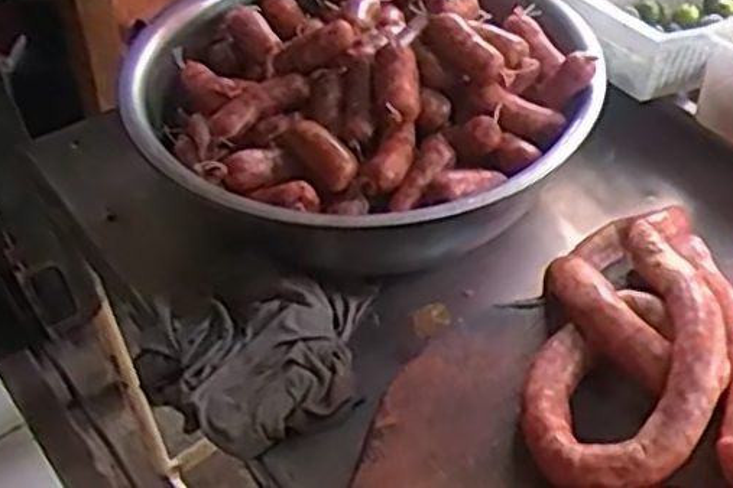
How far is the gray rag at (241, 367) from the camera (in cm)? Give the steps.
Opposite edges: (136, 367), (352, 367)
Real span ≈ 15.3 cm
Span in pixels = 352 − 136 = 216 px
Focal length ≈ 920 px
Depth = focal length × real span ÷ span in pixels = 920 × 15.3 ÷ 216 = 65.2 cm
